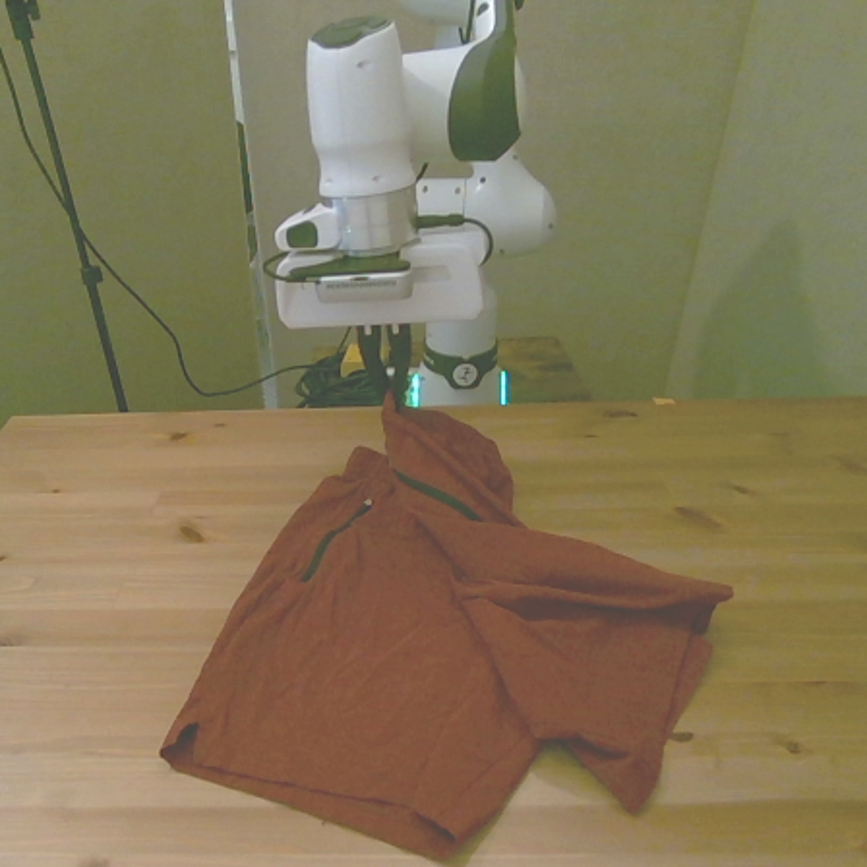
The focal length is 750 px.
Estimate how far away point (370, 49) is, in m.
0.586
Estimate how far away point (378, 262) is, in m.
0.678
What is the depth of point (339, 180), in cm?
63.9
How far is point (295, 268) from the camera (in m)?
0.708
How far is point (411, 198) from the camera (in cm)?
65.7
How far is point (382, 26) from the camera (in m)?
0.591
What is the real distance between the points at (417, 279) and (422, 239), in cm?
3.6
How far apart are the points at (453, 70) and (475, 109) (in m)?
0.039
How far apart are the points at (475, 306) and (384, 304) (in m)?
0.085
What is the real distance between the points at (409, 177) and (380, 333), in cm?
15.0
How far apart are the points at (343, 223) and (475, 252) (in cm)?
12.3
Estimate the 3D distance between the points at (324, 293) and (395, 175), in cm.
13.1
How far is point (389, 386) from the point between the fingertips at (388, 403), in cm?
2.8
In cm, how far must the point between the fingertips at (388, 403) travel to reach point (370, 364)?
5.2
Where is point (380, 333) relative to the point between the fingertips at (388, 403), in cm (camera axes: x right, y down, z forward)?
-1.0, -6.4, -5.2
